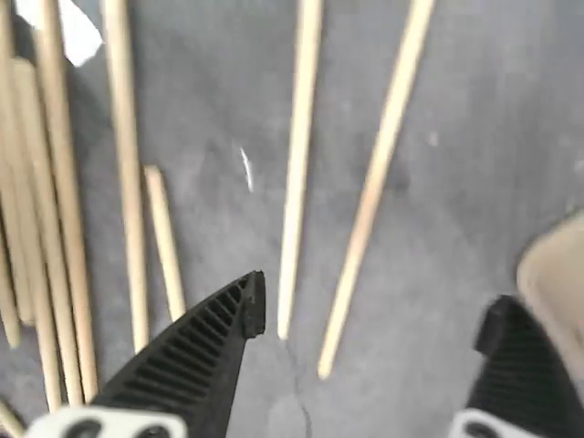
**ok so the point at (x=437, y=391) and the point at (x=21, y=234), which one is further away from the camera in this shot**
The point at (x=437, y=391)

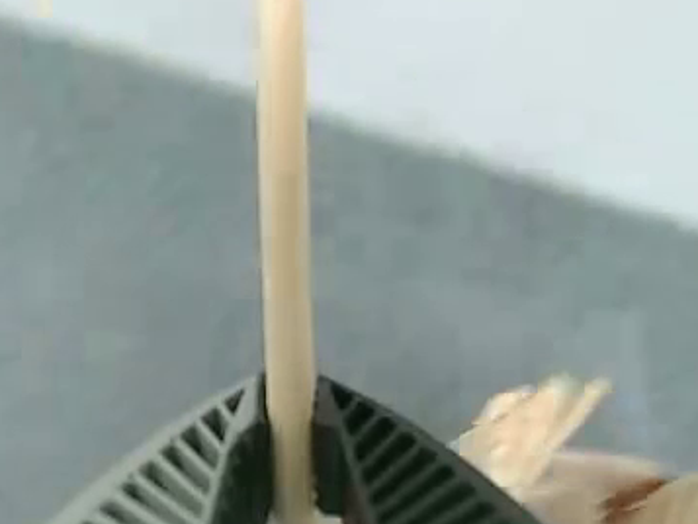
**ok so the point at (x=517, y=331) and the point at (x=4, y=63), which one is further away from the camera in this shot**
The point at (x=517, y=331)

